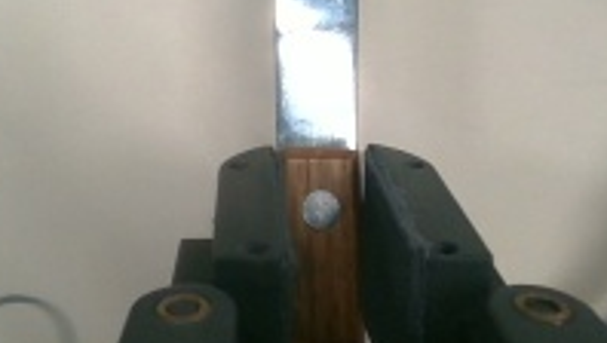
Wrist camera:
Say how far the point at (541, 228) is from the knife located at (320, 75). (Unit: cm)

roughly 6.9 cm

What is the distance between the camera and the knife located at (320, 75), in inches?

roughly 3.8 in

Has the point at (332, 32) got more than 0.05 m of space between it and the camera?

yes

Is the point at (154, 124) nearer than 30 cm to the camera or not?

yes

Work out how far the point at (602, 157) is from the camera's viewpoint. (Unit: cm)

roughly 14.1 cm

